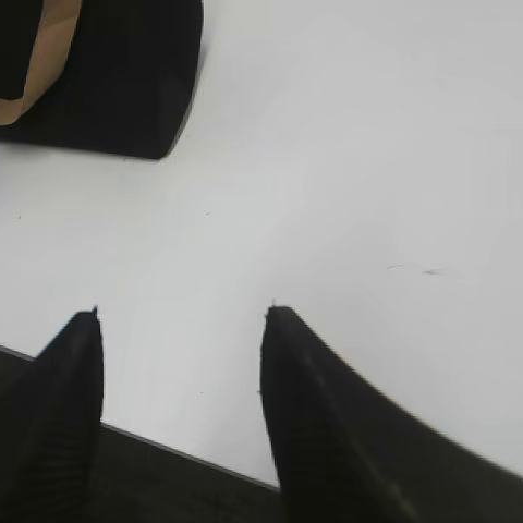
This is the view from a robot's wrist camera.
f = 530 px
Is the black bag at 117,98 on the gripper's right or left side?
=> left
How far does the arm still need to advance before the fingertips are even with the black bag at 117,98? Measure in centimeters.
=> 32
